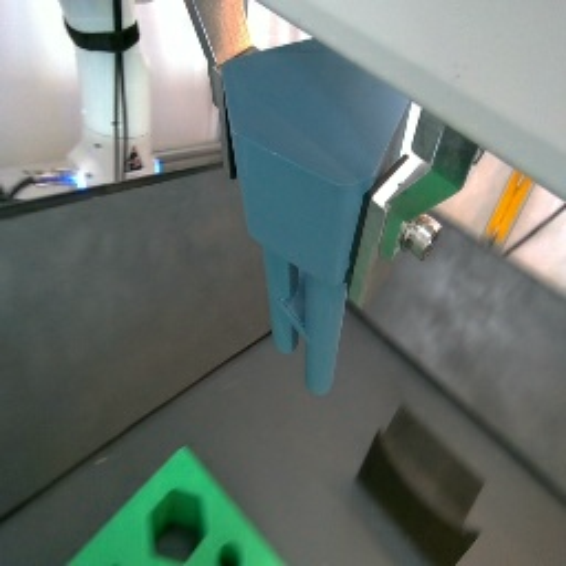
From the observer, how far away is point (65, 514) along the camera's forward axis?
1.121ft

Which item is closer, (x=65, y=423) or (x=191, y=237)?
(x=65, y=423)

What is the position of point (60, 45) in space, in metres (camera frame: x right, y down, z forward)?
(-0.462, -0.386, 0.735)

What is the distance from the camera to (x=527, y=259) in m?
0.647

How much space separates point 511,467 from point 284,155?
573 mm

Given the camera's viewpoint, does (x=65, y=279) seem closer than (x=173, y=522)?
No

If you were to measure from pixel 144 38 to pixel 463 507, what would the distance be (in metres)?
1.011

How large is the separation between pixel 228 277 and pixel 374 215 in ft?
1.403

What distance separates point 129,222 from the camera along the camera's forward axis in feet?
1.410

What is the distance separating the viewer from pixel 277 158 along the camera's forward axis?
0.107 meters

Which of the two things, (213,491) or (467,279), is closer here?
(213,491)

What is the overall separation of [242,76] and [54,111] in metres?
0.849

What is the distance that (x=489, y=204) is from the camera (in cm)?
67.5

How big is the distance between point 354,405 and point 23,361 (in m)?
0.415

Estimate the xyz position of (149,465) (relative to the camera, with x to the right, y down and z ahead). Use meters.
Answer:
(-0.144, 0.153, 0.391)

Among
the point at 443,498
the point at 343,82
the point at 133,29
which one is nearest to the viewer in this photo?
the point at 343,82

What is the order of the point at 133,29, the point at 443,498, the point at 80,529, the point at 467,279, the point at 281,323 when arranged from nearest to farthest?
the point at 281,323 → the point at 80,529 → the point at 443,498 → the point at 133,29 → the point at 467,279

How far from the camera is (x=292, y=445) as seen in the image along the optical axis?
0.448 metres

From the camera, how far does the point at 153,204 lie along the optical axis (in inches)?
17.82

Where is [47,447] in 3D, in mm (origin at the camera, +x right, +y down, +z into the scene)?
(-235, 125, 352)

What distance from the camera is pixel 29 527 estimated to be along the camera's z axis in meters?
0.328

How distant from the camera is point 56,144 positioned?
80.4 cm

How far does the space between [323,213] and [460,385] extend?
0.550 metres
